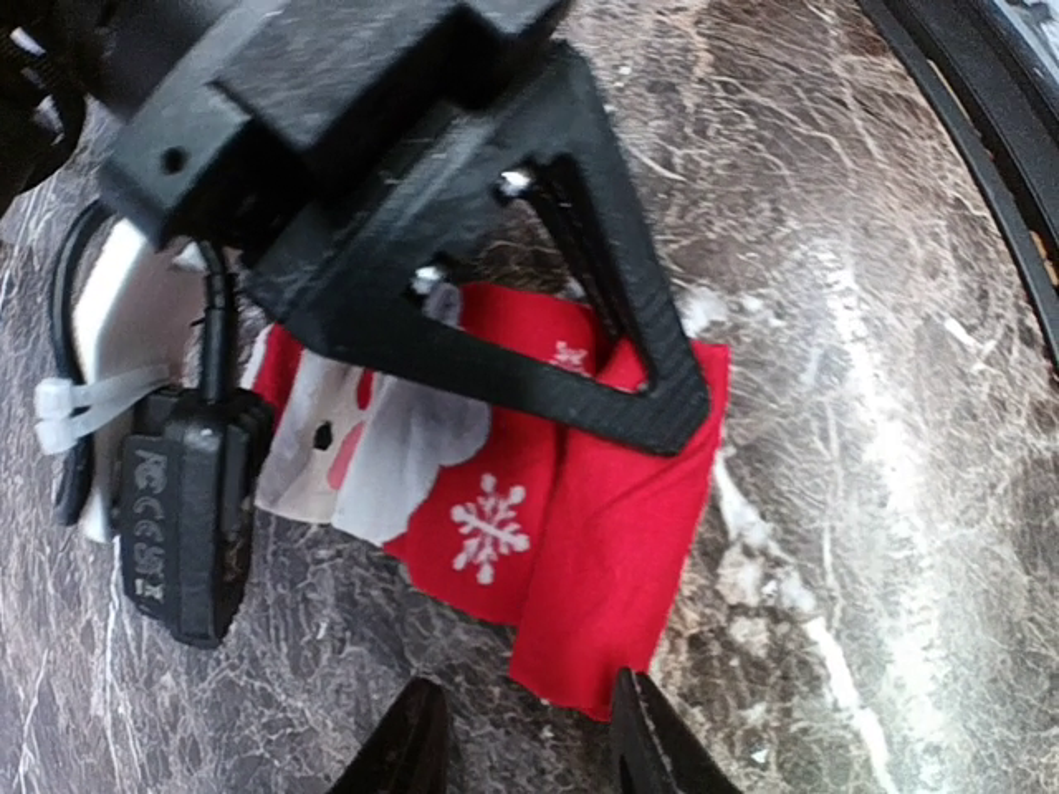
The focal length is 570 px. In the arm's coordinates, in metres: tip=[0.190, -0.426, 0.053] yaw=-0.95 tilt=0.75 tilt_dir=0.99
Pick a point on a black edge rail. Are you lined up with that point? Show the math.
Black edge rail: pixel (947, 33)
Going straight down, the gripper lands at: (561, 675)
Offset right in the picture ≈ 0.143 m
Offset up in the picture ≈ 0.177 m
Picture right, in the arm's axes = (cos(yaw), sin(yaw)) = (cos(-0.95), sin(-0.95)) = (0.582, -0.813)
Picture up, in the arm's axes = (-sin(yaw), cos(yaw)) = (0.813, 0.582)
Move = offset right × picture right + offset up × picture up = 0.143 × (0.582, -0.813) + 0.177 × (0.813, 0.582) = (0.227, -0.013) m
Goal = tip + move = (0.190, -0.426) + (0.227, -0.013) = (0.417, -0.439) m
Length of the move = √(0.227² + (-0.013)²) = 0.227 m
Lined up (within 0.02 m)? 0.227 ≥ 0.02, so no
